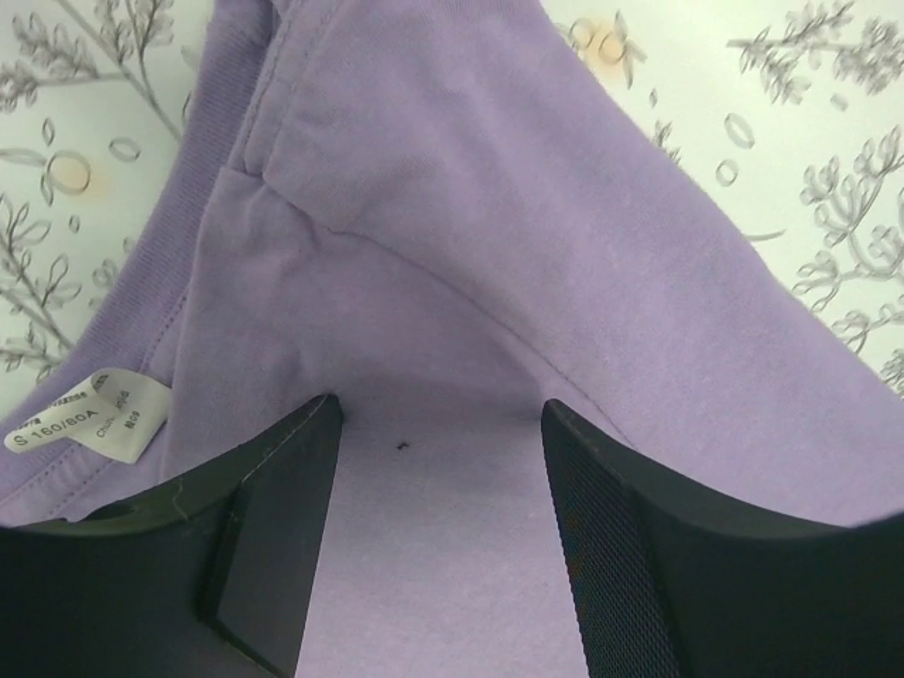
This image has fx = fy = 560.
If a perception system reported the white label near (117, 408)'s side relative to the gripper in the camera view without error, which side would it report, right or left? Answer: left
When the white label near (117, 408) is dragged toward the photo's centre, which side of it trails, right or left? Answer: left
